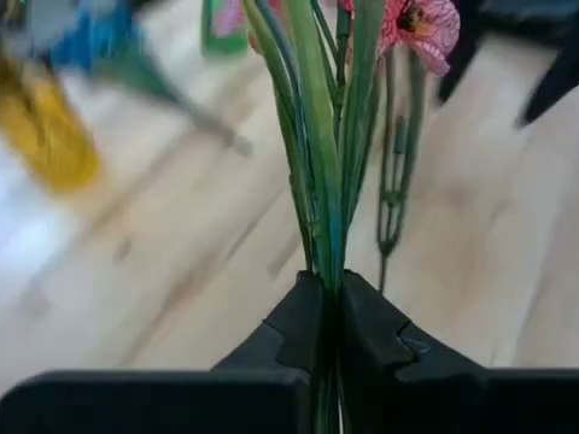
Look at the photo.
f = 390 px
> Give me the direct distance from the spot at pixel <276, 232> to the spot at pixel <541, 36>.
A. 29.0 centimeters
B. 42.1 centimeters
B. 42.1 centimeters
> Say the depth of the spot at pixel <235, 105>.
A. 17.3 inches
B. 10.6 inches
A. 17.3 inches
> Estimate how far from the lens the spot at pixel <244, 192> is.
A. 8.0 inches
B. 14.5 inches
B. 14.5 inches
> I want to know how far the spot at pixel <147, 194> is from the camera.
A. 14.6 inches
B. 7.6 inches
A. 14.6 inches
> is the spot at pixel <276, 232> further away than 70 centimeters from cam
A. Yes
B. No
B. No
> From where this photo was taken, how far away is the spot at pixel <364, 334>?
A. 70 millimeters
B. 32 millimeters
A. 70 millimeters
